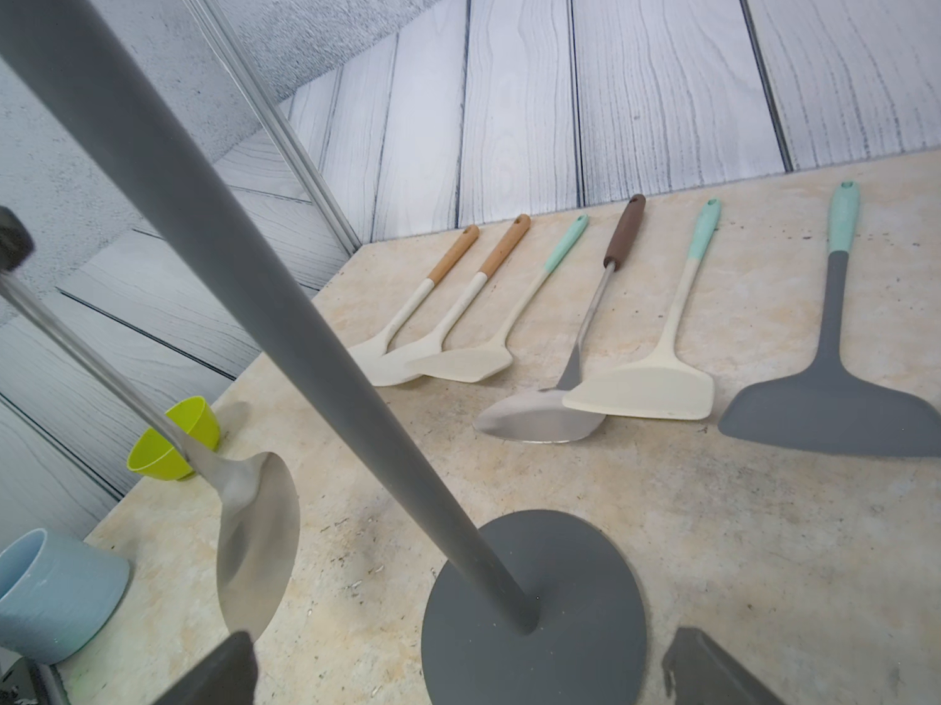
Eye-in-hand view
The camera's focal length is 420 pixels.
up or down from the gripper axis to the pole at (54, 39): up
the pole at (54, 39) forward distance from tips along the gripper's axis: 3.5cm
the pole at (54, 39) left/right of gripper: left
